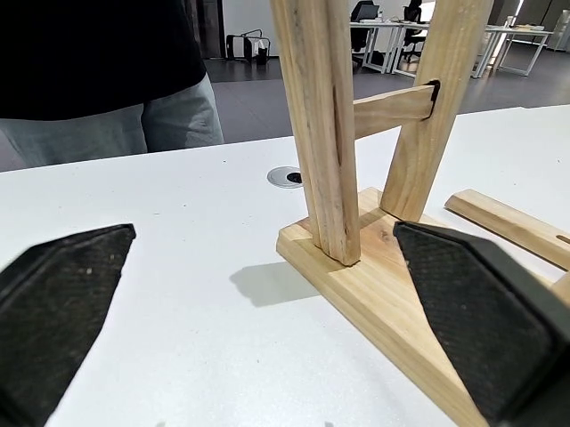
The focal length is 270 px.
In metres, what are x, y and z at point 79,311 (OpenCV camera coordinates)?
(-0.053, 0.023, 0.070)

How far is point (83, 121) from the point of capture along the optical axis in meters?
0.472

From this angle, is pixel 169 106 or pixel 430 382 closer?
pixel 430 382

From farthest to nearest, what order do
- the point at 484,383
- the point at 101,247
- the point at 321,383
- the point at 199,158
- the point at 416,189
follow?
the point at 199,158, the point at 416,189, the point at 321,383, the point at 101,247, the point at 484,383

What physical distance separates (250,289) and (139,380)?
0.323 feet

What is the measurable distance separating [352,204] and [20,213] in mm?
378

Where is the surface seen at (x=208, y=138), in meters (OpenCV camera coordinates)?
(-0.168, -0.197, 0.624)

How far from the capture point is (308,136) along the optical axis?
0.528 feet

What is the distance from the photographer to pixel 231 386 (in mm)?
171

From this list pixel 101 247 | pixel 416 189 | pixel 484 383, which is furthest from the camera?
pixel 416 189

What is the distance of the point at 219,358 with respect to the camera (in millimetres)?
185

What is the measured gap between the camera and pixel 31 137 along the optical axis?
0.463 metres

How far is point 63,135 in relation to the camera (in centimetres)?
47.2

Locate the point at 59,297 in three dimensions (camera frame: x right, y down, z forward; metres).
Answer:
(-0.053, 0.018, 0.064)

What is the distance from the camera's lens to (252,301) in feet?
0.736

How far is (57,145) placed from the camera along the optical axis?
1.568ft

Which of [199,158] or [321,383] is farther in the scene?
[199,158]

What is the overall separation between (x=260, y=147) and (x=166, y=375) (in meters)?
0.405

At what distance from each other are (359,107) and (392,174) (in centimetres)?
10.6

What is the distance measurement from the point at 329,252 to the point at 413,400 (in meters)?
0.109

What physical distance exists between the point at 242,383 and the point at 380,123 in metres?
0.200

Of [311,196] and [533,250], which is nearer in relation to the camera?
[311,196]

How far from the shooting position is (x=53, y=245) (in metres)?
0.066
